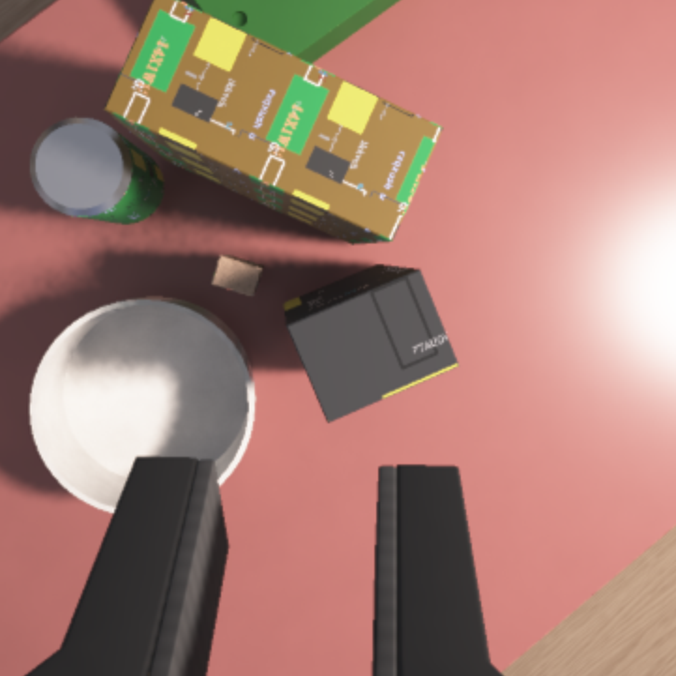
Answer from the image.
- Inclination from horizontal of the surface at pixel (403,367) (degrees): 0°
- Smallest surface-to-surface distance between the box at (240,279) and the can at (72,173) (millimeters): 58 millimeters
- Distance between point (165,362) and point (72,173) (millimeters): 179 millimeters
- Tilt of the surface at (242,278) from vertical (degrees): 90°
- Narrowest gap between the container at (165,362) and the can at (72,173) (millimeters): 50 millimeters
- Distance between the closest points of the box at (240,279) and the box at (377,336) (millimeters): 21 millimeters
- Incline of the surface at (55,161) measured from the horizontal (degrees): 0°
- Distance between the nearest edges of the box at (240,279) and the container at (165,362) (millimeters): 23 millimeters
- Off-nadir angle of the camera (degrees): 7°
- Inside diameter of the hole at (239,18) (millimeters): 10 millimeters
